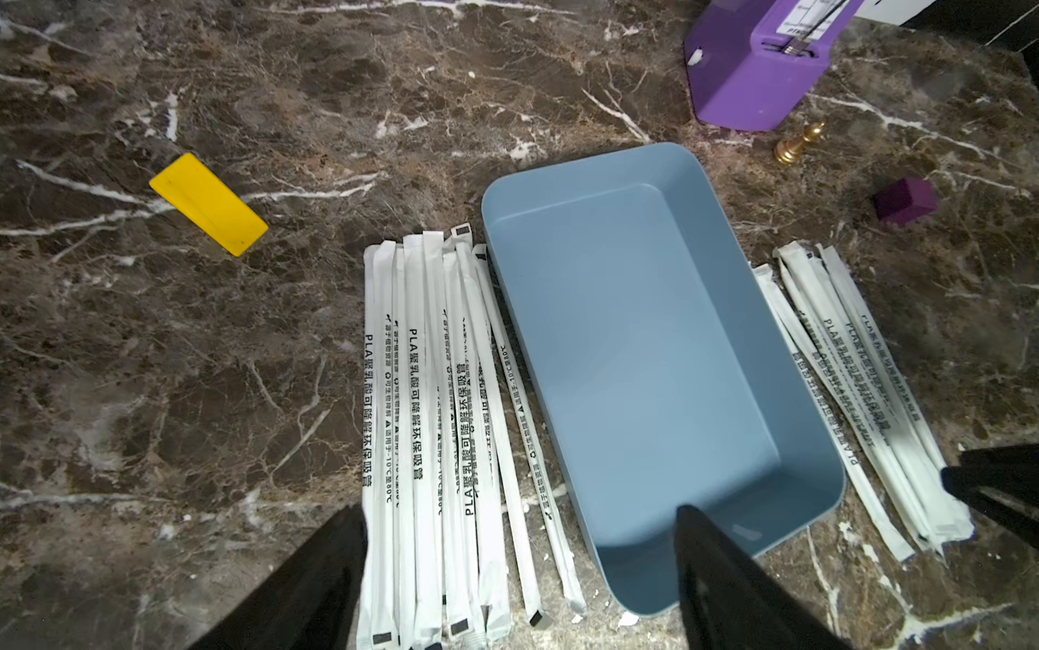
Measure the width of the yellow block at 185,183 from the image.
approx. 2.9cm
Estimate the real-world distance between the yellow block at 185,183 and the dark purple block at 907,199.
approx. 59.8cm
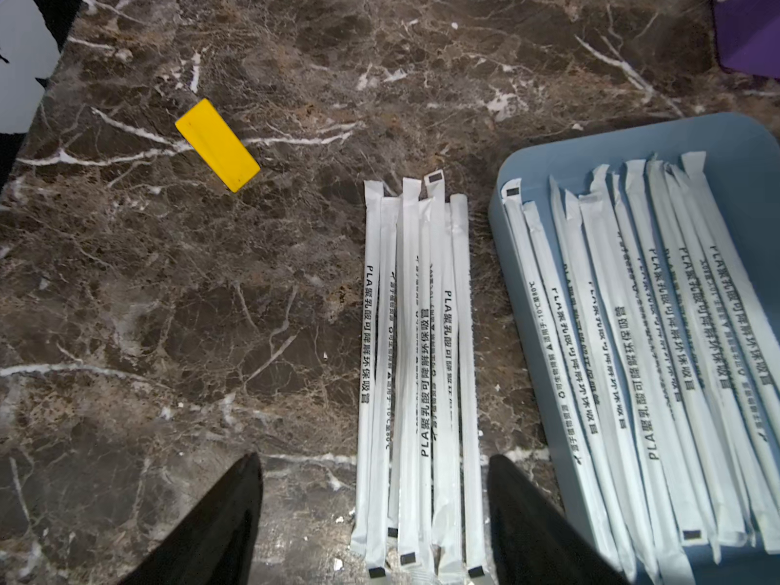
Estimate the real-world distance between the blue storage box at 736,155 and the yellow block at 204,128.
approx. 37.6cm
